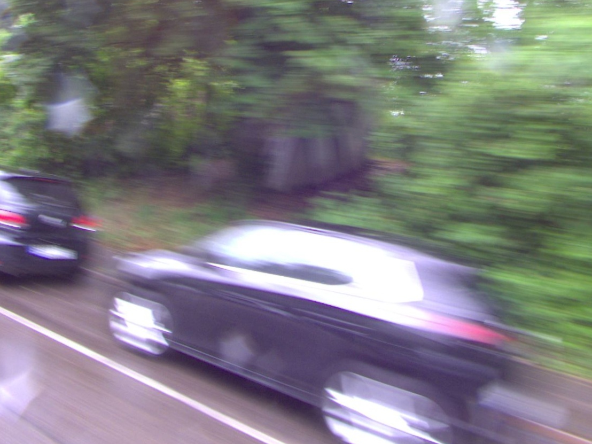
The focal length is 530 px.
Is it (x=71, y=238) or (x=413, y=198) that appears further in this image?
(x=413, y=198)

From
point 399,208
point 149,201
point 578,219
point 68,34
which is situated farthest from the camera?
point 149,201

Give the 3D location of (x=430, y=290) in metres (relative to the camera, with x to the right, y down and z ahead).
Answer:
(0.87, 0.43, 3.40)

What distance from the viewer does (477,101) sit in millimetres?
7139

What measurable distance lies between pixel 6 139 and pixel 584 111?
561 inches

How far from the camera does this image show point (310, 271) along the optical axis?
13.5 ft

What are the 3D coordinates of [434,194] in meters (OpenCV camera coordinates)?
(2.01, -0.38, 7.56)

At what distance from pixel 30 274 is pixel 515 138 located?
678 centimetres

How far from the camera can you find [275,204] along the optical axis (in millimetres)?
12186

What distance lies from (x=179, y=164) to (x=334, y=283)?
1281 centimetres

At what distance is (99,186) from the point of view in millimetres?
13963

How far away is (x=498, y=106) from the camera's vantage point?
7.59 metres

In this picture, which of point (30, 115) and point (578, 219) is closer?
point (578, 219)

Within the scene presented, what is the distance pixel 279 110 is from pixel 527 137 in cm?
396

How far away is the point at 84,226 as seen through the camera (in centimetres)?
732

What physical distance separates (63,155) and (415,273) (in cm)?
1350

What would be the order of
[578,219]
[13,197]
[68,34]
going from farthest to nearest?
[68,34] > [13,197] > [578,219]

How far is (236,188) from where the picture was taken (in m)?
12.1

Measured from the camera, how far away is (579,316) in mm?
6115

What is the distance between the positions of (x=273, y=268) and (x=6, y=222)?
13.3 feet

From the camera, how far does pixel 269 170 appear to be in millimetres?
14026

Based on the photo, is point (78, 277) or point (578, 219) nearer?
point (578, 219)

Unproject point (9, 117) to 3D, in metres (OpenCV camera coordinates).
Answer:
(-7.83, -2.74, 14.66)
